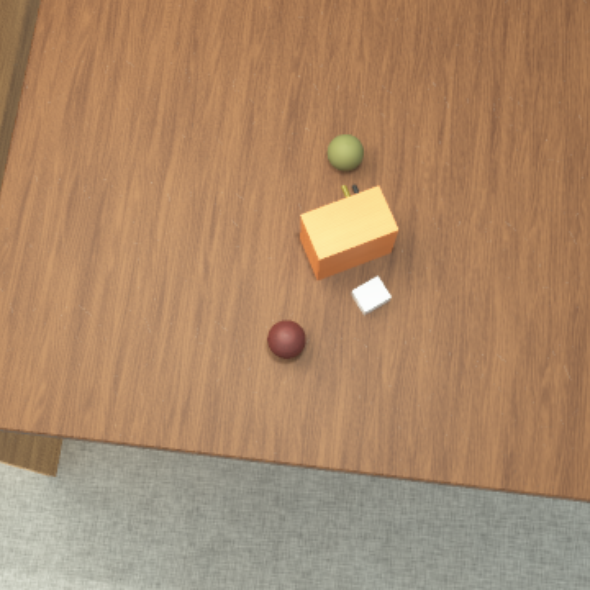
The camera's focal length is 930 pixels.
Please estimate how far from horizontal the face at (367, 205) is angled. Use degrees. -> 0
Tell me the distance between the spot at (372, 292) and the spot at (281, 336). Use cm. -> 12
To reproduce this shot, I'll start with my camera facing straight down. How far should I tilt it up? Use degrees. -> 15
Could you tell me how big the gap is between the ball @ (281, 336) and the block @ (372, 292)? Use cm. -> 7
